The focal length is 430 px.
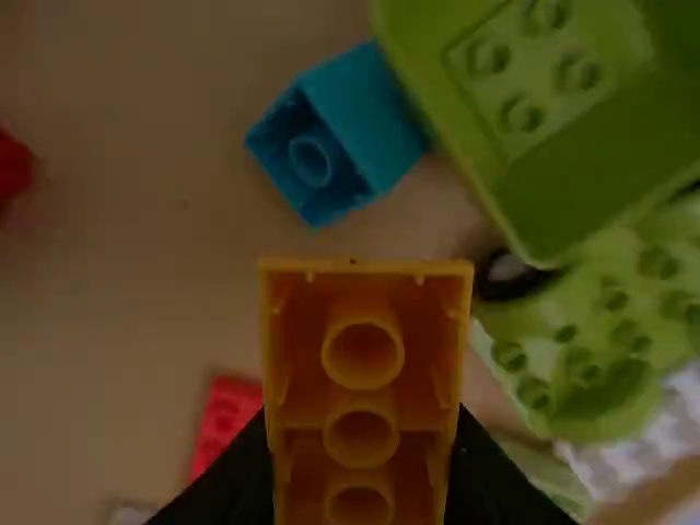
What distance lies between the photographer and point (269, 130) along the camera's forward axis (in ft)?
0.369

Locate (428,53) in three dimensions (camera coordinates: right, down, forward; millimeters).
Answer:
(17, -52, 103)

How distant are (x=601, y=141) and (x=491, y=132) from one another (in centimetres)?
2.6

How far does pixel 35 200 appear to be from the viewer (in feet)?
0.428

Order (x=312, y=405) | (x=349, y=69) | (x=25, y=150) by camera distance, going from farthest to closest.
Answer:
(x=25, y=150)
(x=349, y=69)
(x=312, y=405)

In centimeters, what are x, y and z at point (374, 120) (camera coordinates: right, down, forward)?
(0.4, -3.5, 10.4)

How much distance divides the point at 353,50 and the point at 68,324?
0.414ft

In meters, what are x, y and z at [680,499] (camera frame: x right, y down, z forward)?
(0.124, 0.090, 0.163)

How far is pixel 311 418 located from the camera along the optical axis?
0.239 feet

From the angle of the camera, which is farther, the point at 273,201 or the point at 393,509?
the point at 273,201

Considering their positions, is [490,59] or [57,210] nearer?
[490,59]

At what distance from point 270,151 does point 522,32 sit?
0.231 feet

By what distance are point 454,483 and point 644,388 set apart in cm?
8.5

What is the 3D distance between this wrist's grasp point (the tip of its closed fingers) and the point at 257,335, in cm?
6.1

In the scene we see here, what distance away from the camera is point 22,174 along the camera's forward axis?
123 millimetres

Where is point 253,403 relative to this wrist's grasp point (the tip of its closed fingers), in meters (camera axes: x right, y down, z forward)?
(-0.036, 0.011, 0.046)

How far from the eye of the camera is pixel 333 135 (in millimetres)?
107

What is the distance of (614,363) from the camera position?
123mm

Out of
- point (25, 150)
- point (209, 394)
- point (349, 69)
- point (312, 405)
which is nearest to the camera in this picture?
point (312, 405)

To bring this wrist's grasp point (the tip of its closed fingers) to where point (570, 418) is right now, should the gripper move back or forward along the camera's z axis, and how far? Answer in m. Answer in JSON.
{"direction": "forward", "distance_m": 0.031}

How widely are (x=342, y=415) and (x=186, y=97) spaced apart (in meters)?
0.102

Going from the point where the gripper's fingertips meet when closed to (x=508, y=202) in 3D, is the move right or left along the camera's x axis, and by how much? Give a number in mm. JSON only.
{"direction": "right", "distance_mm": 37}

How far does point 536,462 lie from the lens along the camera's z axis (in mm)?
144

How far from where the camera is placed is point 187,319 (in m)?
0.142

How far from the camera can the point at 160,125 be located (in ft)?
0.411

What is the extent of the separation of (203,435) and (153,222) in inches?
2.89

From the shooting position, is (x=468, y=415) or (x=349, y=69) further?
(x=349, y=69)
